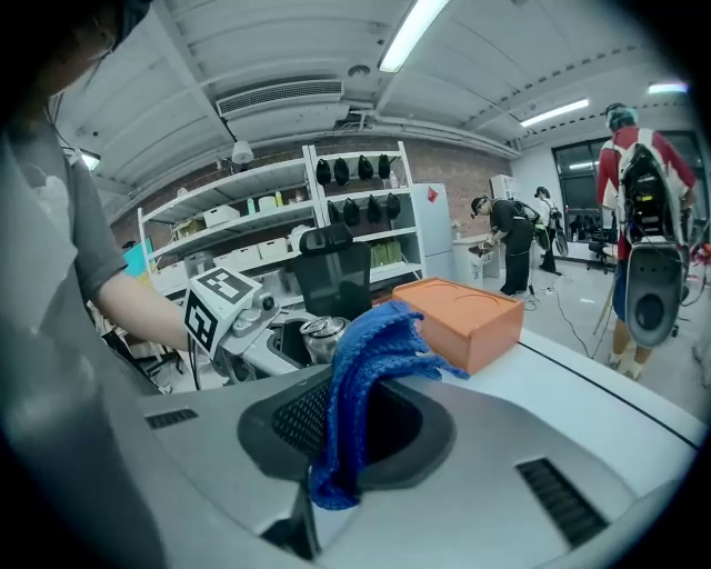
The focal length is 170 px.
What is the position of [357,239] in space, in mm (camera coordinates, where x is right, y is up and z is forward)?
(25, 413, 1580)

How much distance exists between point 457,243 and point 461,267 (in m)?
0.356

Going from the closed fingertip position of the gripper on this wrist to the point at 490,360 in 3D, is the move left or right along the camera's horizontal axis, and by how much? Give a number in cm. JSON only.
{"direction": "right", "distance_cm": 21.8}

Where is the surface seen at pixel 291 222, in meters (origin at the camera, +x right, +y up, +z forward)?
(-0.782, 0.743, 1.955)

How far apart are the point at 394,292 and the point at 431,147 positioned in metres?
3.270

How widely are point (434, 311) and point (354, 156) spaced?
1.772 m

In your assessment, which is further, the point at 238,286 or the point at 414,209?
the point at 414,209

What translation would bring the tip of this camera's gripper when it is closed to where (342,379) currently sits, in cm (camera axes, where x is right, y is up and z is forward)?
(0.1, 0.3, -2.8)

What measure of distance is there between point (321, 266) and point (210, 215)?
1.189m

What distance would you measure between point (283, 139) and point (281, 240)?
146.8cm

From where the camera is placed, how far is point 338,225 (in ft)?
3.408

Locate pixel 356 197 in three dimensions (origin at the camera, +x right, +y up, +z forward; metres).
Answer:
(0.015, 0.824, 1.520)

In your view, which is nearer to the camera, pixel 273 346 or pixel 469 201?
pixel 273 346

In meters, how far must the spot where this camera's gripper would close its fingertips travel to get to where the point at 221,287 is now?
0.158

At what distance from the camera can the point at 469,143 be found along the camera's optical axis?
227.1cm

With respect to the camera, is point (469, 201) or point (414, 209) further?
point (469, 201)

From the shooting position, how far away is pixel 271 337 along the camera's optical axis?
0.173 metres

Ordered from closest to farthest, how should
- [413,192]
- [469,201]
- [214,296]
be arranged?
[214,296], [413,192], [469,201]

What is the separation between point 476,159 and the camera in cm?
253.5

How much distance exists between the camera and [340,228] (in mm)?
1028

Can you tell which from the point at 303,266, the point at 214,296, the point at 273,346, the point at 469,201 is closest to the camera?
the point at 214,296

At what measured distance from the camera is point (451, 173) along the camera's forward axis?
244.7 centimetres

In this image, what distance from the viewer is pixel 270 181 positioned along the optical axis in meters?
1.574

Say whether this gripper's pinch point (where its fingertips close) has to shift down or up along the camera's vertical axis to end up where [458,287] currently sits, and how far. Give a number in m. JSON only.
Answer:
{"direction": "up", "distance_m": 0.042}

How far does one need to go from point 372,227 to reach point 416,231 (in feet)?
2.181

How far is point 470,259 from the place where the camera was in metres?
2.113

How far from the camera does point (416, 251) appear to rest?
1.862 m
